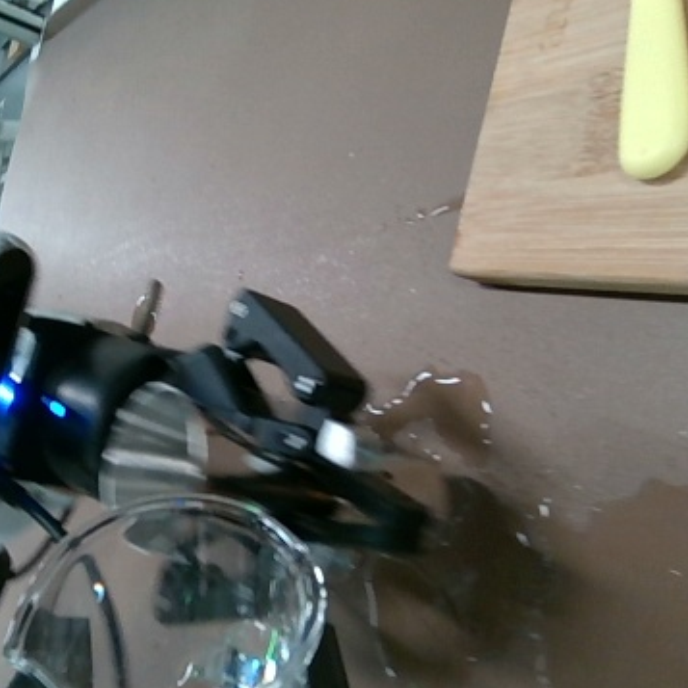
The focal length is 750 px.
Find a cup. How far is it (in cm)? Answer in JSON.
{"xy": [172, 619], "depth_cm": 15.1}
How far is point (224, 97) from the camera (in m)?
0.555
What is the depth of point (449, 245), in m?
0.327
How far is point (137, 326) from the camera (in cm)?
60.9
